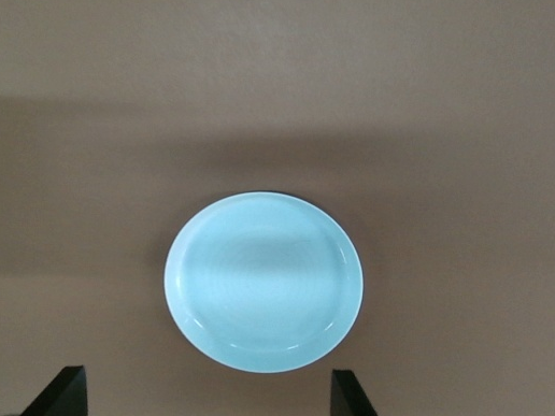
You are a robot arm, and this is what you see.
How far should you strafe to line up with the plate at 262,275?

0.035 meters right, roughly.

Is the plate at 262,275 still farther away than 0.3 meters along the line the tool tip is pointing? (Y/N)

N

